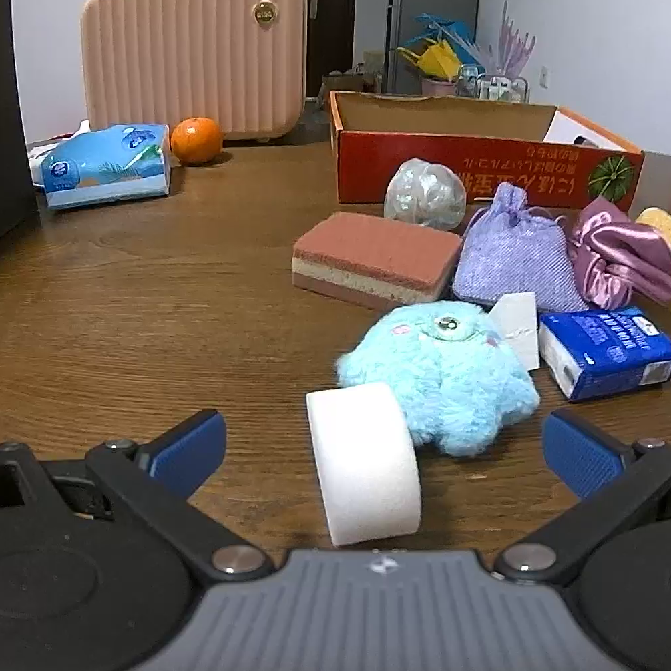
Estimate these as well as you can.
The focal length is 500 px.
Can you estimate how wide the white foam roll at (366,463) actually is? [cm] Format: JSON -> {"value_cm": 3.2}
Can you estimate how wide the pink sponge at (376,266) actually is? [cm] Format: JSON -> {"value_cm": 10.1}
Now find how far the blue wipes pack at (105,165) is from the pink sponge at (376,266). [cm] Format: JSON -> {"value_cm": 31.0}
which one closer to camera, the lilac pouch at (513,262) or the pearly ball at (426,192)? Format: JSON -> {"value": "lilac pouch"}
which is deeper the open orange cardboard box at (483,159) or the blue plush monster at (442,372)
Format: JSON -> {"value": "open orange cardboard box"}
